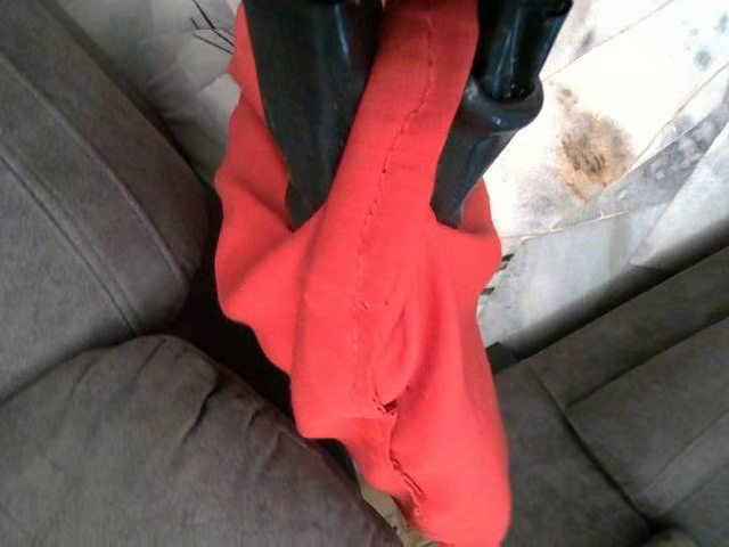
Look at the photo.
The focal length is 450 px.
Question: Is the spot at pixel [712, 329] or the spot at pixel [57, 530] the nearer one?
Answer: The spot at pixel [57, 530]

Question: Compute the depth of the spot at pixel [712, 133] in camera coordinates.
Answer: 32.2 inches

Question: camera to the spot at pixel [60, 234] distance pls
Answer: 8.9 inches

